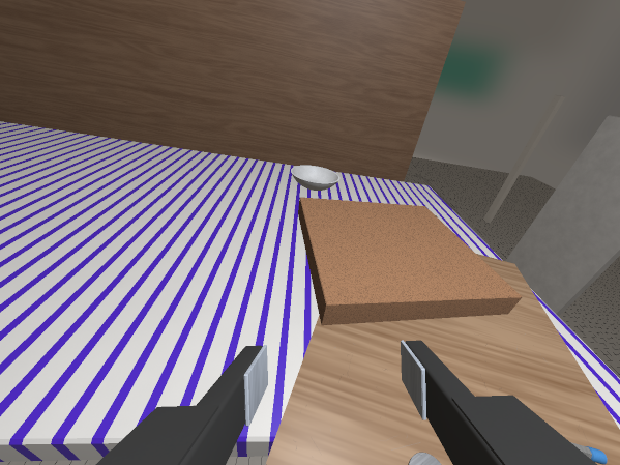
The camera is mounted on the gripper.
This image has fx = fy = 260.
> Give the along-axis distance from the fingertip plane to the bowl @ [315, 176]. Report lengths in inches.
around 15.7 inches
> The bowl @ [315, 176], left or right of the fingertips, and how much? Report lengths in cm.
left by 3.4 centimeters
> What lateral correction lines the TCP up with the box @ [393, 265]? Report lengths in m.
right by 0.068 meters
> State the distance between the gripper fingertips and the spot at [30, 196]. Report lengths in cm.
around 44.2 centimeters
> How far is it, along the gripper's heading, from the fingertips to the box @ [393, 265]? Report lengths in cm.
around 14.9 centimeters
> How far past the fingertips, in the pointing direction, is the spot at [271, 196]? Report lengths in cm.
around 30.6 centimeters
